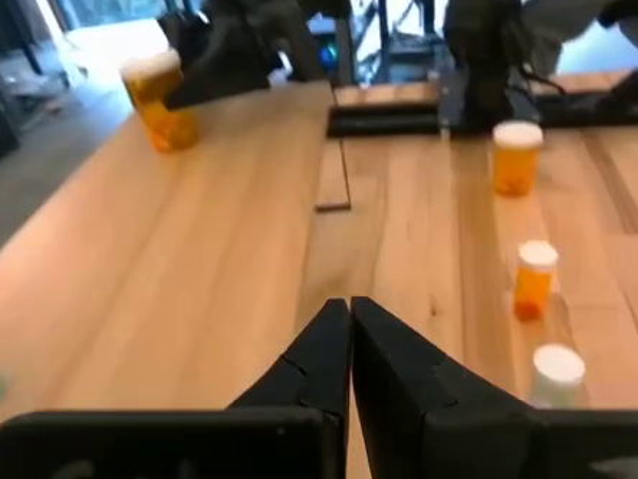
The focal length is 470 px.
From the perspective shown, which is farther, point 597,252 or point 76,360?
point 597,252

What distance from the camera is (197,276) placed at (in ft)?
0.782

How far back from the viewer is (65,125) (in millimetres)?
3229

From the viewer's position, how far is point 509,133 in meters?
0.482

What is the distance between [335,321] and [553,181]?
1.648 feet

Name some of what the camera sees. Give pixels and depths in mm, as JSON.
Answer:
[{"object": "shelf board", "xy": [170, 248], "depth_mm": 261}]

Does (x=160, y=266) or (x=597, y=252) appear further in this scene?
(x=597, y=252)

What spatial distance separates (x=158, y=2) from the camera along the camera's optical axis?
4207mm

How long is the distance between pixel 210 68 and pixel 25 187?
8.987 ft

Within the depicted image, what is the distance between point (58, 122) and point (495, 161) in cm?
354.6

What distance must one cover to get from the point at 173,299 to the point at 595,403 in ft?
0.920

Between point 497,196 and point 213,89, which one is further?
point 497,196

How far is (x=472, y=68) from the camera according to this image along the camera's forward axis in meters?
0.583

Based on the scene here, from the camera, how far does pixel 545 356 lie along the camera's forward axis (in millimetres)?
273

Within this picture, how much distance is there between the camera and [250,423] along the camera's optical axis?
35 millimetres

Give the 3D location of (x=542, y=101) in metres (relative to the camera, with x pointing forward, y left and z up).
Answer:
(0.622, -0.295, 0.183)

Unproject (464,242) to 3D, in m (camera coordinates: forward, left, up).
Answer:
(0.457, -0.141, -0.003)

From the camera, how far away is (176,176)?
330mm
